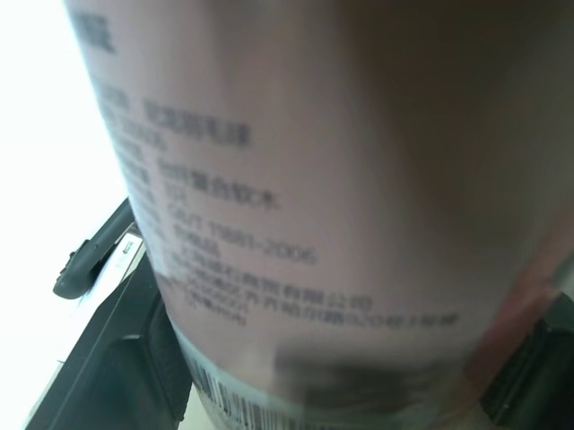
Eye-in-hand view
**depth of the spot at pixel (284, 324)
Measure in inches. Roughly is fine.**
around 2 in

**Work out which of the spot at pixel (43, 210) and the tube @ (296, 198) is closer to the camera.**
the tube @ (296, 198)

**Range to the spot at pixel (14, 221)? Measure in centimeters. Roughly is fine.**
around 48 cm

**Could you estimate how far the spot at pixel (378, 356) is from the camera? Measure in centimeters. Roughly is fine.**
around 5 cm

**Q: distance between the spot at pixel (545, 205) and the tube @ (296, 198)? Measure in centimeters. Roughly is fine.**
around 3 cm

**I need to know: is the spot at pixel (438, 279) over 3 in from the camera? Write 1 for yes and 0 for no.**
0

